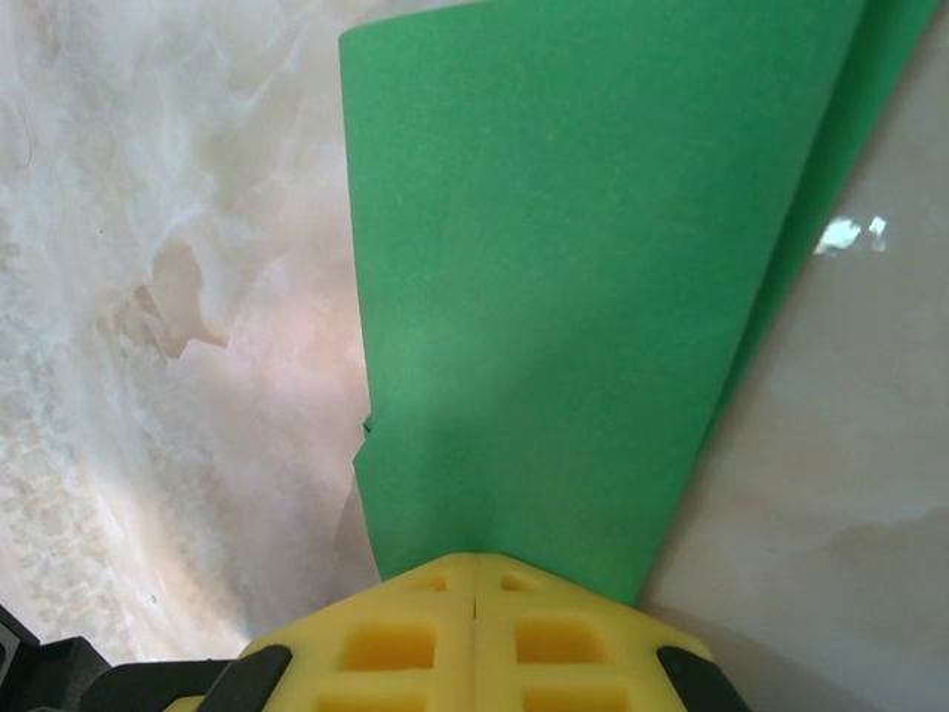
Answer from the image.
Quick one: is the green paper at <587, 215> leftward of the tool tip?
Nope

